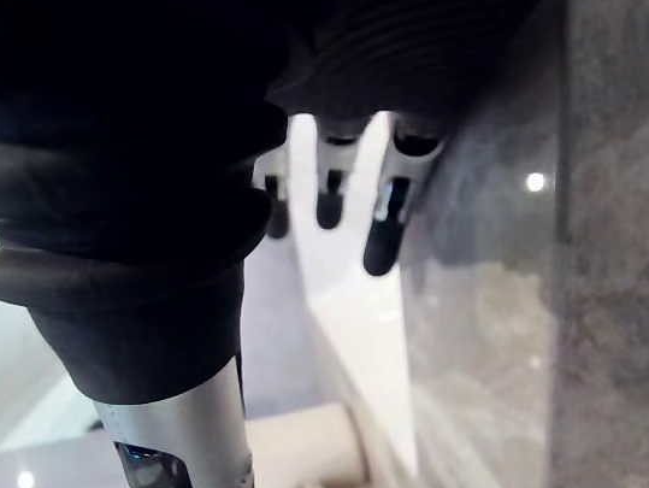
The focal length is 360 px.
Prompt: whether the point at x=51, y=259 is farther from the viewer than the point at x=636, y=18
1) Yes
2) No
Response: 2) No

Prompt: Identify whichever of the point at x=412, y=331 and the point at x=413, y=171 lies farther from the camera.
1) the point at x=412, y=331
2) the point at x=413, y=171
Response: 1) the point at x=412, y=331

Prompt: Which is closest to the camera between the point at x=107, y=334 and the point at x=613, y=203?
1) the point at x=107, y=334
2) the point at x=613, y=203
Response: 1) the point at x=107, y=334

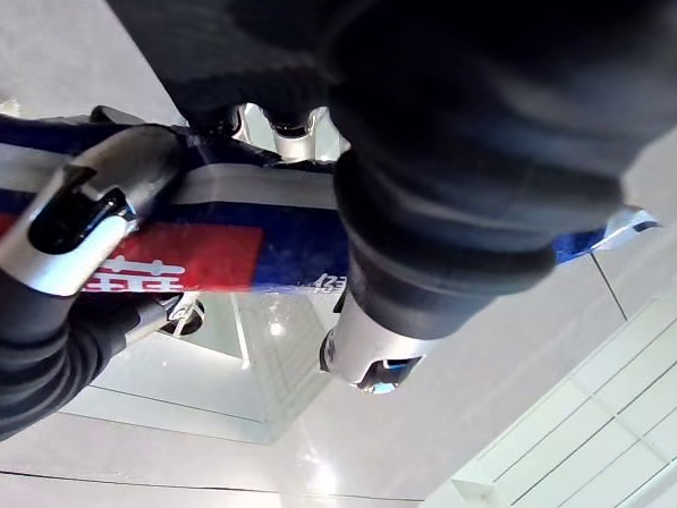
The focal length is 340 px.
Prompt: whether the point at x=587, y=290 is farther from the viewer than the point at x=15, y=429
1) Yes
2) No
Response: 1) Yes

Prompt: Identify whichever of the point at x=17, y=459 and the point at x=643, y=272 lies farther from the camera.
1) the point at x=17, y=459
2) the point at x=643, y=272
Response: 2) the point at x=643, y=272

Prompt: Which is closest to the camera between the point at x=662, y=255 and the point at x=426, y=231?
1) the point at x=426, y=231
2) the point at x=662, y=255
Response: 1) the point at x=426, y=231

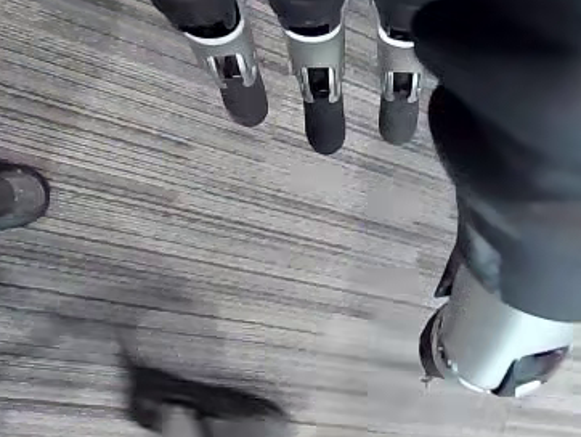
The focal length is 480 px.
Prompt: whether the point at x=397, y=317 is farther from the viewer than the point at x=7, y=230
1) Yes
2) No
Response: 1) Yes

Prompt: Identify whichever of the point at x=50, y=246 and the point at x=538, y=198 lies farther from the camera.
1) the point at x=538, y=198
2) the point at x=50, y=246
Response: 2) the point at x=50, y=246

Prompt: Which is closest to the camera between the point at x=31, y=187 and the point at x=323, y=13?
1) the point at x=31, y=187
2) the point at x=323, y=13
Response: 2) the point at x=323, y=13

